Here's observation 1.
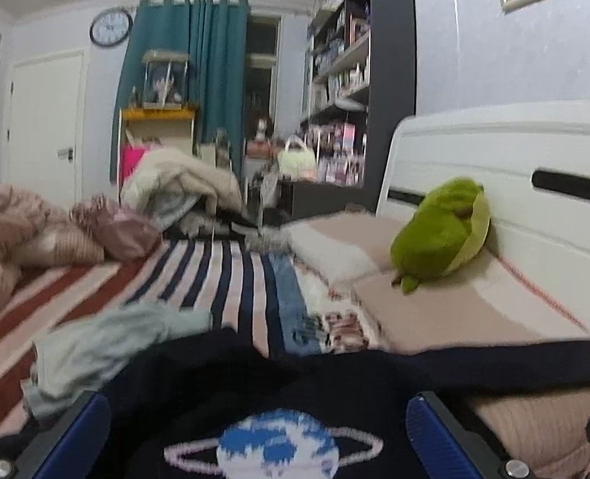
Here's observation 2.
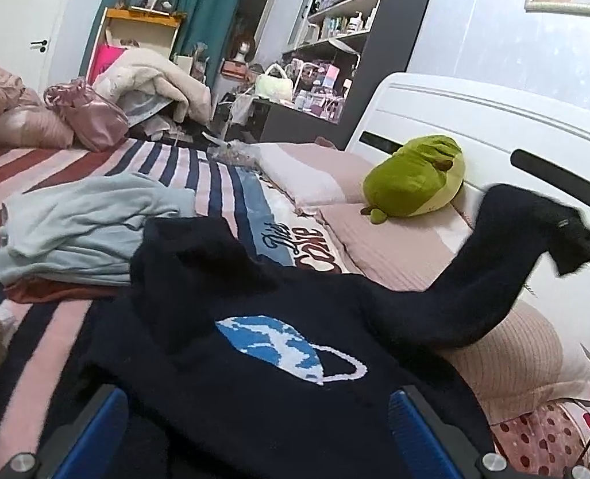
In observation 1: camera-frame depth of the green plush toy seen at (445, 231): 75.6 centimetres.
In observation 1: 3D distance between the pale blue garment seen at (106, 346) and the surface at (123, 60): 315.9 centimetres.
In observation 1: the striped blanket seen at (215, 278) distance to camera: 101.1 centimetres.
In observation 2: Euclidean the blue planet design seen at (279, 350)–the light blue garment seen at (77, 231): 28.1 centimetres.
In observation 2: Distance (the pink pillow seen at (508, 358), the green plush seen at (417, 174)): 51.0 centimetres.
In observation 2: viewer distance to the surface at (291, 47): 269.7 centimetres.
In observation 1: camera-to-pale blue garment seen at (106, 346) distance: 41.8 centimetres.
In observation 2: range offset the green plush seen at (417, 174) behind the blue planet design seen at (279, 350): 42.3 centimetres.
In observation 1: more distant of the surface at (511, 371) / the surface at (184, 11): The surface at (184, 11).
